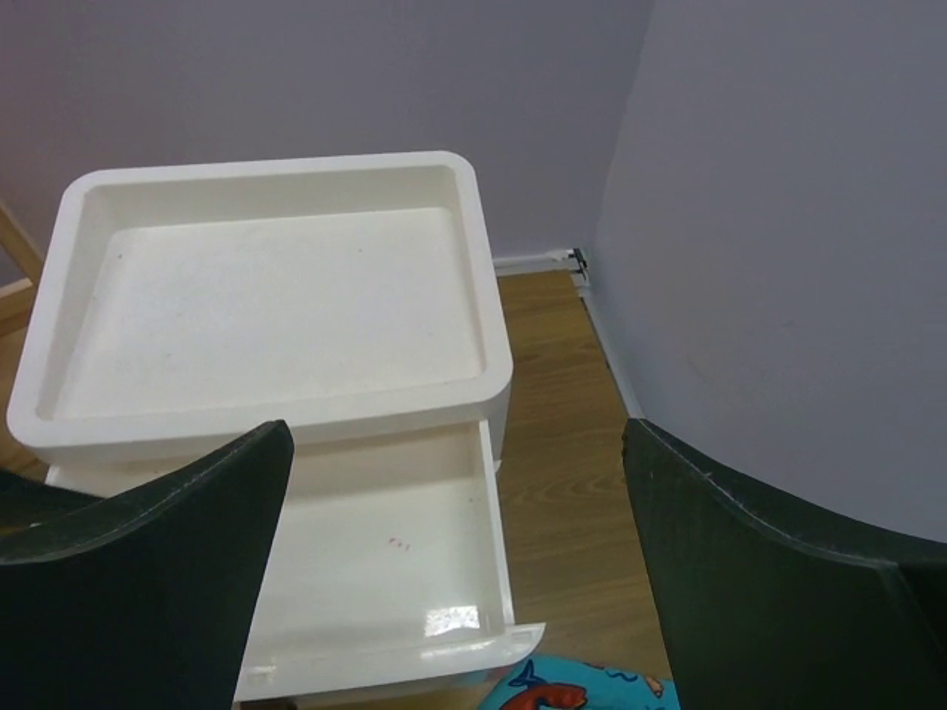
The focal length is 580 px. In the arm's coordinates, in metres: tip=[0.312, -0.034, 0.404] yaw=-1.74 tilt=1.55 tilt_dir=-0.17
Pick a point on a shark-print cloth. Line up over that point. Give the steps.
Shark-print cloth: pixel (543, 681)
Where the gripper would land: (453, 648)
Gap right in the picture: about 0.069 m
Gap up in the picture: about 0.008 m (measured in the arm's xy plane; from this camera angle, the point appears below the landing spot)
Picture right, in the arm's axes = (cos(yaw), sin(yaw)) = (cos(-1.74), sin(-1.74)) = (-0.168, -0.986)
Picture up, in the arm's axes = (-sin(yaw), cos(yaw)) = (0.986, -0.168)
Move = gap right * picture right + gap up * picture up = 0.069 * (-0.168, -0.986) + 0.008 * (0.986, -0.168) = (-0.004, -0.069) m
New position = tip + move = (0.312, -0.034) + (-0.004, -0.069) = (0.308, -0.103) m
Length of the move = sqrt((-0.004)^2 + (-0.069)^2) = 0.069 m
Lined up to begin with (within 0.02 m)? 0.069 >= 0.02, so no
